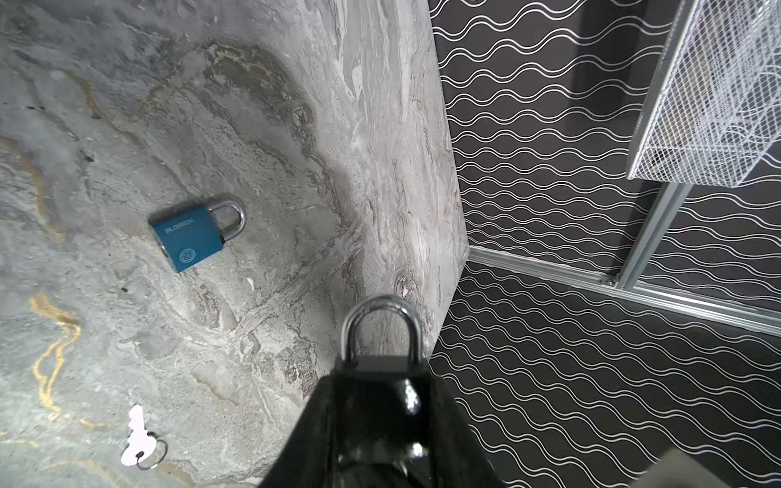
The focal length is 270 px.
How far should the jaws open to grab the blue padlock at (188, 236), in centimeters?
Roughly 3.6 centimeters.
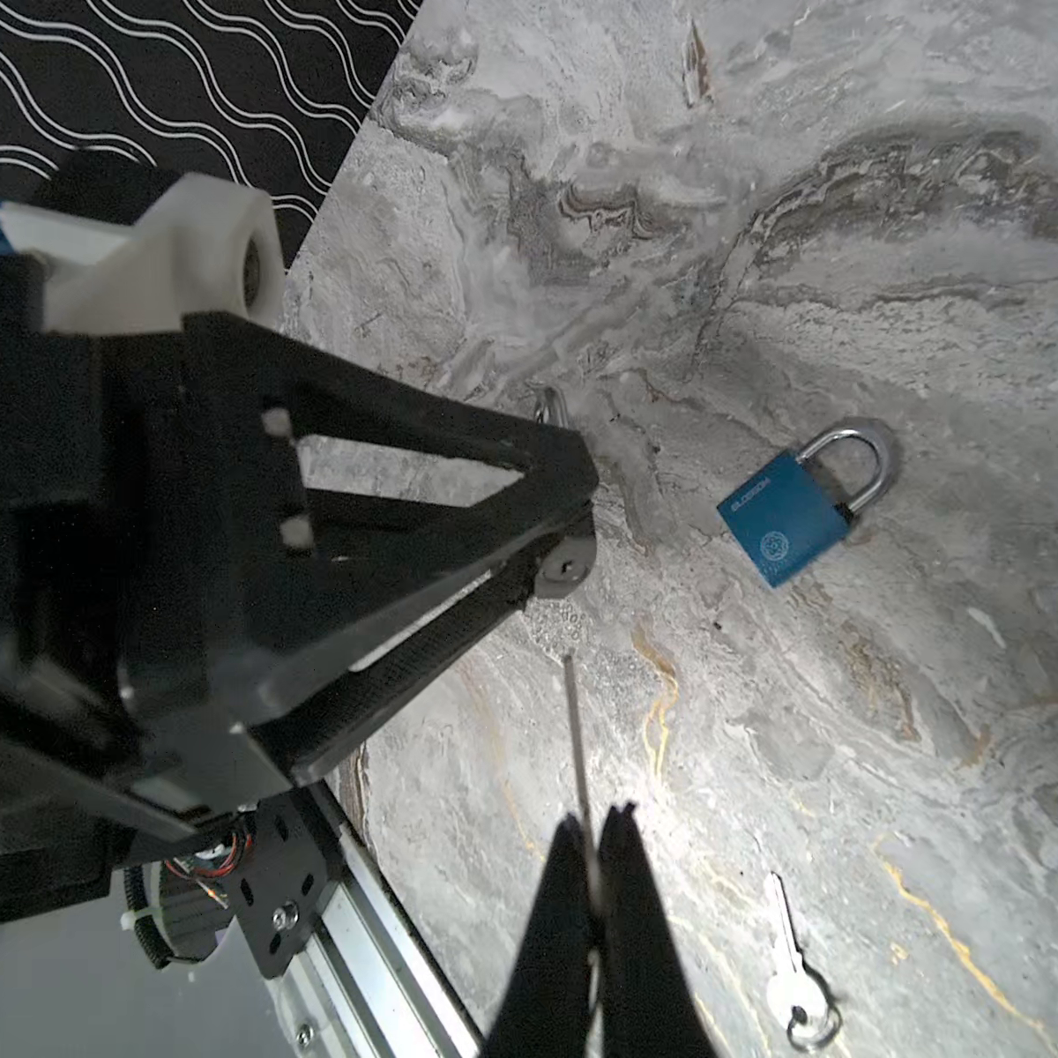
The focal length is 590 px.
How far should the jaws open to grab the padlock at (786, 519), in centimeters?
Roughly 3.7 centimeters.
